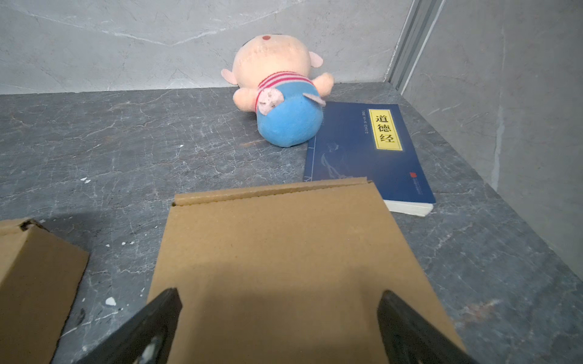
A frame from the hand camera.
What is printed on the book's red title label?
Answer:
The label is yellow, and it reads 道德经.
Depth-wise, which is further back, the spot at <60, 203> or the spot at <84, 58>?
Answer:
The spot at <84, 58>
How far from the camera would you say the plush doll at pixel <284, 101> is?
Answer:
22.5 cm
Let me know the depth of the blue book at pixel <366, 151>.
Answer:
25.3 cm
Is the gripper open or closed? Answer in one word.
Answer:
Open
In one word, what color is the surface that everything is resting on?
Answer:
Gray
